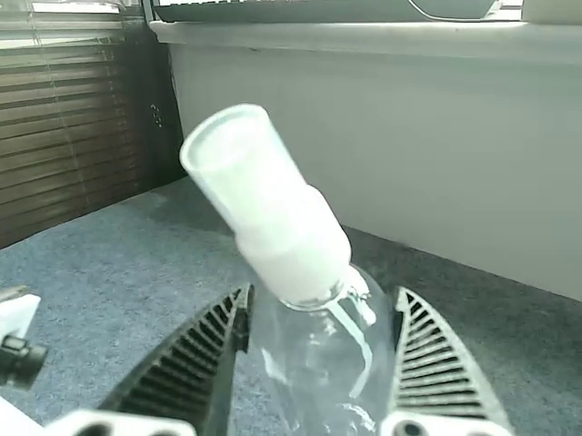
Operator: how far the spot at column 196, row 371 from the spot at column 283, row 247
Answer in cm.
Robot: 3.4
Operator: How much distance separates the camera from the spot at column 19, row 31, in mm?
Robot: 551
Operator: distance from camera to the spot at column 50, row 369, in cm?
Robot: 38.8
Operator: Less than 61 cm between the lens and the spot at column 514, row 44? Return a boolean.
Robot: True
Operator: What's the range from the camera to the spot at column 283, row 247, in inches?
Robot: 3.6
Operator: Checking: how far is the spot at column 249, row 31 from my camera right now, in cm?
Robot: 54.2
